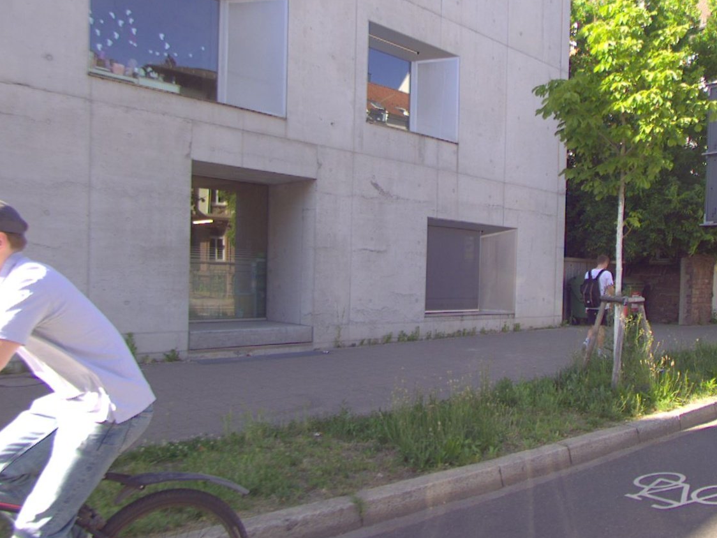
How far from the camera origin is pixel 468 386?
7982 mm

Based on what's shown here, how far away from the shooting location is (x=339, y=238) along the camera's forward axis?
12210 mm

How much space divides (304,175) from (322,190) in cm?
44

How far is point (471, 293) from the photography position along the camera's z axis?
1509 cm

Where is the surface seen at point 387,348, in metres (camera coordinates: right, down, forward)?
(0.56, 1.45, 12.04)

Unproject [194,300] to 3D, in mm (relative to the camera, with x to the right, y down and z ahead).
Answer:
(-3044, 574, 12076)

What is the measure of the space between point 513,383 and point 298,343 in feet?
16.4

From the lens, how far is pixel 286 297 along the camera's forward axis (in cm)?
1254

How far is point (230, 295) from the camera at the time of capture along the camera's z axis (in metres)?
12.5

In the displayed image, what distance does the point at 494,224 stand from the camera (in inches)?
602

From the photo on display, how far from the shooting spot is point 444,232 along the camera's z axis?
14.5 meters

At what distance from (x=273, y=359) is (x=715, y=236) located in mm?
12922

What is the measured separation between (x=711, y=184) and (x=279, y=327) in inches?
399

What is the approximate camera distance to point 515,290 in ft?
51.9

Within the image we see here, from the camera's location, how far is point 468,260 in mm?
15021

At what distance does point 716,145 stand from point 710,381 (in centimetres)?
793

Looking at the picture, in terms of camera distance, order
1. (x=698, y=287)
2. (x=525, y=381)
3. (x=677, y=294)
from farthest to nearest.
(x=677, y=294), (x=698, y=287), (x=525, y=381)

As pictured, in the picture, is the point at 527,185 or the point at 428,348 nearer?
the point at 428,348

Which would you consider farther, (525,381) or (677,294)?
(677,294)

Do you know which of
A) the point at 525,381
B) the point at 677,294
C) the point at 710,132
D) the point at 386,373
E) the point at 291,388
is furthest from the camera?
the point at 677,294

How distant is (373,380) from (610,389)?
121 inches

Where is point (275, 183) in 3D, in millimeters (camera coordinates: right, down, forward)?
(-1628, -1637, 12810)

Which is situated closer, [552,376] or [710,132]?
[552,376]
